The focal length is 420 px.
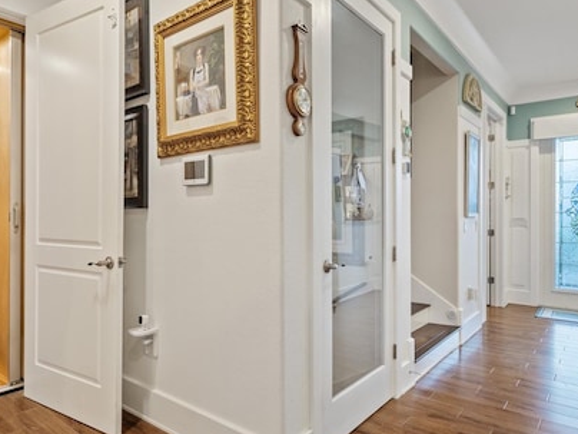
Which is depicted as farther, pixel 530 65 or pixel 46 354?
pixel 530 65

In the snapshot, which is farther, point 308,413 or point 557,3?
point 557,3

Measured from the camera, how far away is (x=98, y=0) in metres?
2.25

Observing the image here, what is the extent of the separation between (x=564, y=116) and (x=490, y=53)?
1620 millimetres

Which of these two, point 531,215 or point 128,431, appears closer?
point 128,431

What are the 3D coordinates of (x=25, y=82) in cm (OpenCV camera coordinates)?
(-177, -90, 278)

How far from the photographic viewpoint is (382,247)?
102 inches

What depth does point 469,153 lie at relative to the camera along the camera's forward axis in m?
4.07

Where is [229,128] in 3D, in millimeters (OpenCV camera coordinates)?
(-269, -397, 1880)

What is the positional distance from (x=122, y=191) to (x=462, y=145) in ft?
10.0

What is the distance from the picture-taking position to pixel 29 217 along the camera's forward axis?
2601 mm

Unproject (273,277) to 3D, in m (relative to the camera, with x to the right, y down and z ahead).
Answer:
(-0.07, 0.25, 1.76)

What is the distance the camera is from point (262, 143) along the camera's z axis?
1.80 meters

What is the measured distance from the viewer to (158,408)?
7.31 ft

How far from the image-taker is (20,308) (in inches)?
111

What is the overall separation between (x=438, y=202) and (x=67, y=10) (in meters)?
3.24

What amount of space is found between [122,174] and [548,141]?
5.33 metres

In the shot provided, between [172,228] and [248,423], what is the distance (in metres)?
1.01

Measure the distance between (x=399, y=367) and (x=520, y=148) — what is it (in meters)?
4.14

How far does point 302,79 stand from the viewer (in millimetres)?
1824

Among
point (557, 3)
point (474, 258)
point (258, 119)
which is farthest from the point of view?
point (474, 258)

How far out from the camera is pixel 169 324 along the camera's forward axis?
2193 mm

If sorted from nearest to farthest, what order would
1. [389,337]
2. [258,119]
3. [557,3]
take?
[258,119] → [389,337] → [557,3]
